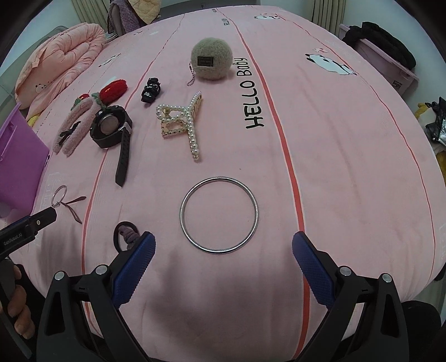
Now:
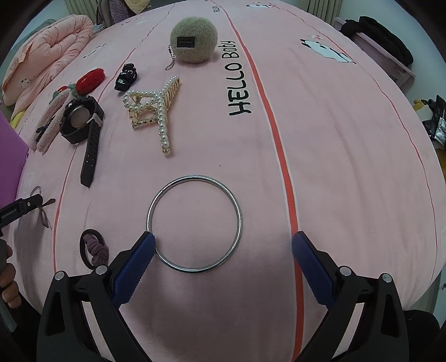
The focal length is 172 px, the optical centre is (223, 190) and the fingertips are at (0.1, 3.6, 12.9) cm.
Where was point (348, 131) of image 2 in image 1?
[346, 140]
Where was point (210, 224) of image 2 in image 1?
[233, 214]
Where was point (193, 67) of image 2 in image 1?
[211, 84]
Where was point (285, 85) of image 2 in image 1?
[292, 100]
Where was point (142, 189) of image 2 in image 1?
[175, 188]
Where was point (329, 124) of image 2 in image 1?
[329, 134]
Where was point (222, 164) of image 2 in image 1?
[242, 168]
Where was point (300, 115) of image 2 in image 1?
[305, 128]
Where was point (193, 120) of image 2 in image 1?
[216, 132]
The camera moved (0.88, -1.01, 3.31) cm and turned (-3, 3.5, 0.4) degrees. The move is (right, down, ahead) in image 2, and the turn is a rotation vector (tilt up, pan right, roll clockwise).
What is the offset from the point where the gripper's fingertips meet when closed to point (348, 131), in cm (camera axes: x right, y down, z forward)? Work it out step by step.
Match in image 1: (346, 140)
Lens distortion: significant, but it mostly cancels in the depth
Corrected for the turn = (346, 140) rotated by (3, -3.5, -0.4) degrees = (332, 132)
Disparity in x = 332 − 348 = -16 px
Pixels from centre = 332 − 223 = 109 px
Depth = (focal length × move right − pixels from centre × move ahead) / disparity = (172 × 0.88 − 109 × 3.31) / (-16) = (151.36 − 360.79) / (-16) = -209.43 / (-16) = 13.1 cm
Right of the camera ≈ 12.4 cm
Down from the camera ≈ -5.9 cm
Offset = (right, down, depth) − fingertips = (12.4, -5.9, 13.1) − (0.1, 3.6, 12.9) = (12.3, -9.5, 0.2) cm
If I closed now, would that point be between the fingertips? no
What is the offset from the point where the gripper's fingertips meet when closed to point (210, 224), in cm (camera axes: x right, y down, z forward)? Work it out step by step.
Match in image 1: (233, 214)
Lens distortion: small
Corrected for the turn = (233, 214) rotated by (3, -3.5, -0.4) degrees = (223, 205)
Disparity in y = 205 − 224 = -19 px
Pixels from centre = 205 − 190 = 15 px
Depth = (focal length × move down − pixels from centre × move ahead) / disparity = (172 × (-1.01) − 15 × 3.31) / (-19) = (-173.72 − 49.65) / (-19) = -223.37 / (-19) = 11.8 cm
Right of the camera = (x − centre x) × depth / focal length = (210 − 223) × 11.8 / 172 = -0.9 cm
Down from the camera = (y − centre y) × depth / focal length = (224 − 190) × 11.8 / 172 = 2.3 cm
Offset = (right, down, depth) − fingertips = (-0.9, 2.3, 11.8) − (0.1, 3.6, 12.9) = (-1.0, -1.3, -1.1) cm
If I closed now, would that point be between the fingertips? maybe
